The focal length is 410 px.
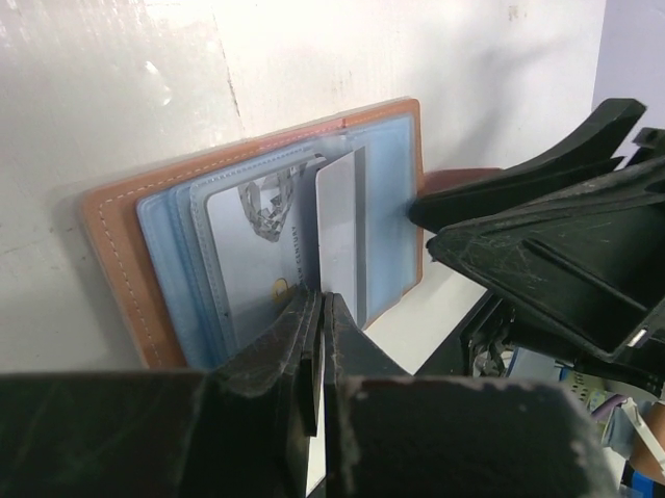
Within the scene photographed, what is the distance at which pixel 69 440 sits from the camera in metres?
0.029

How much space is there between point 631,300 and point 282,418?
0.484 ft

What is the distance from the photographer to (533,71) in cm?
30.2

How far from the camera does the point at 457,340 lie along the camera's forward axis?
30.4 cm

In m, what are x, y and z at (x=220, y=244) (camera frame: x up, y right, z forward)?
(0.001, -0.033, 0.118)

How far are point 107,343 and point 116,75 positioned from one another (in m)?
0.072

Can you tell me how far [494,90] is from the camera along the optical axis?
10.16 inches

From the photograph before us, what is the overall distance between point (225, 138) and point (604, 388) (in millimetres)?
324

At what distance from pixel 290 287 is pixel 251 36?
83 millimetres

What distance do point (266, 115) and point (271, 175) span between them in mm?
24

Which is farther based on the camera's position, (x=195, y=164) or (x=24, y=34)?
(x=195, y=164)

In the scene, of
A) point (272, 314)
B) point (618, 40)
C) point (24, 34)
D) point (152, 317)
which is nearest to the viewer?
point (24, 34)

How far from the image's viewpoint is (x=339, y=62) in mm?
155

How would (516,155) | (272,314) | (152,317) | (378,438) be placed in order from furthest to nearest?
(516,155), (272,314), (152,317), (378,438)

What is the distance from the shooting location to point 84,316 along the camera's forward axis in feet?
0.351

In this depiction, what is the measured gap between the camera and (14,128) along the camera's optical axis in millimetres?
89

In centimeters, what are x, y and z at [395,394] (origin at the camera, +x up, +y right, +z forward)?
(-1.1, 0.5, 3.0)

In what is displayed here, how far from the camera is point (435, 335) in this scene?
0.891 ft

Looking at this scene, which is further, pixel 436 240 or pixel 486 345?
pixel 486 345

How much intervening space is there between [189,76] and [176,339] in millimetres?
77

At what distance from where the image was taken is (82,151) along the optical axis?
9.9 cm

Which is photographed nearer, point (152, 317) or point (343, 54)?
point (152, 317)

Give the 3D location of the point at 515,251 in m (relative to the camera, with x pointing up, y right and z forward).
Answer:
(-0.001, 0.069, 0.149)
